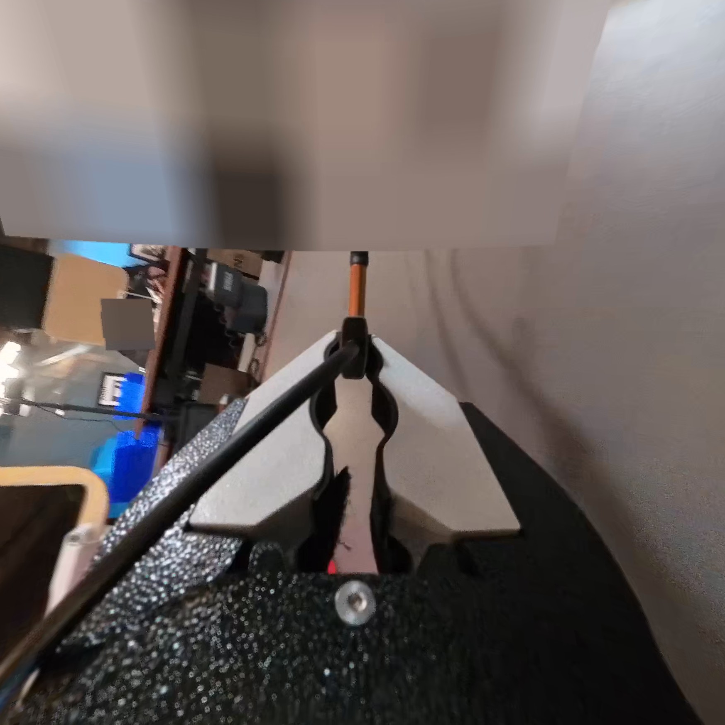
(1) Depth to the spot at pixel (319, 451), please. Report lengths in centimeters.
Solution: 8 cm.
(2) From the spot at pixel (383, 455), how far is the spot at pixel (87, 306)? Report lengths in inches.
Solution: 67 in.
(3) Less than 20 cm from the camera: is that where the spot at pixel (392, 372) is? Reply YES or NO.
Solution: YES.
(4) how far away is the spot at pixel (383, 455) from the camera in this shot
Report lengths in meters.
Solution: 0.08 m.
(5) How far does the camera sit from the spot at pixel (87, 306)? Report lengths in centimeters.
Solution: 134 cm.
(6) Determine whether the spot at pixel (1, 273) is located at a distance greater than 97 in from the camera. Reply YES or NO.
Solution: NO.
